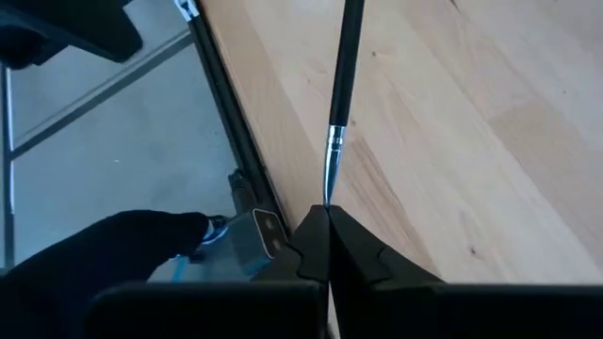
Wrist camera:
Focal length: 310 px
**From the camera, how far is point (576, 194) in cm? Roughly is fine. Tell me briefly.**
About 22cm from the camera.

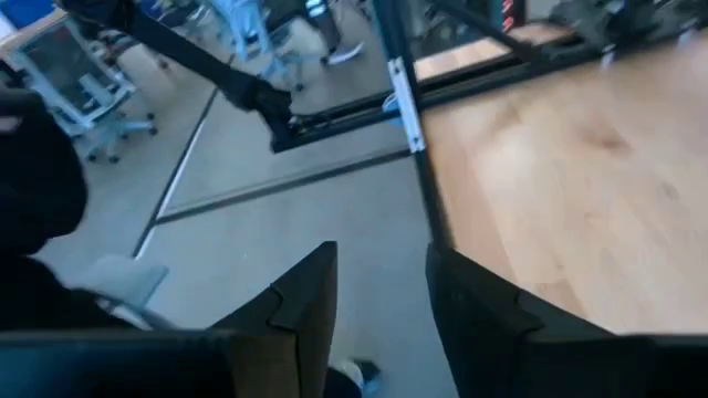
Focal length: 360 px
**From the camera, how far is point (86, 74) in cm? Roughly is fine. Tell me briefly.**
About 299cm from the camera.

